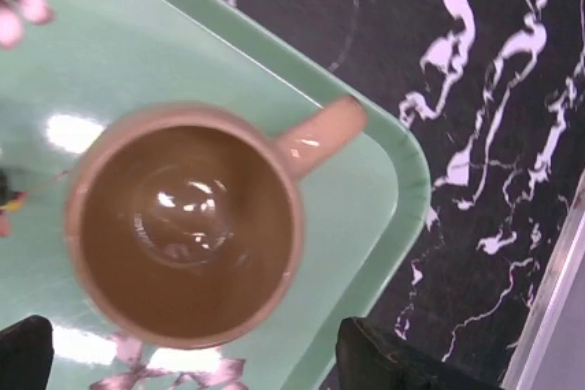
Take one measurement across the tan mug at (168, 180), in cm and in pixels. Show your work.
Physical size ~ 8.5 cm
Edge pixels: (92, 145), (301, 243)
Size in pixels = sqrt((301 - 92)**2 + (243 - 145)**2) = 231 px
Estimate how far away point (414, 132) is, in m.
0.29
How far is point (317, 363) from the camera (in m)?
0.30
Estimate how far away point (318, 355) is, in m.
0.30
